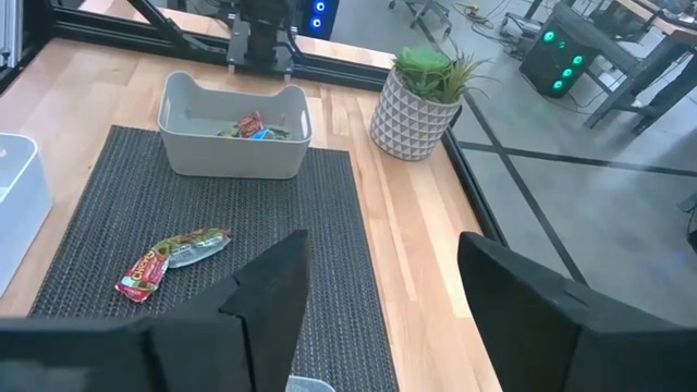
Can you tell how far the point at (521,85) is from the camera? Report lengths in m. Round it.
Looks like 3.31 m.
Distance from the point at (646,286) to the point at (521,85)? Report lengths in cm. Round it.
About 218 cm.
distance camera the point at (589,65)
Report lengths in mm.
Close to 3395 mm.
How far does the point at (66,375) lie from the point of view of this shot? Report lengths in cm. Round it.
4 cm.
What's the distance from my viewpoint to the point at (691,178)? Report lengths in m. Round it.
The camera is 2.65 m from the point at (691,178).
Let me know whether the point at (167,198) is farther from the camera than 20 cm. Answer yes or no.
Yes.
